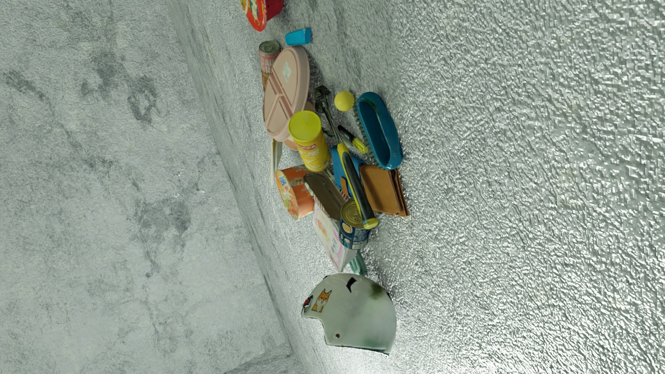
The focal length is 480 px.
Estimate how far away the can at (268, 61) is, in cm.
127.0
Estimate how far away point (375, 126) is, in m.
0.806
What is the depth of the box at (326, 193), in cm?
120.2
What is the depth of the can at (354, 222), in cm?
110.9
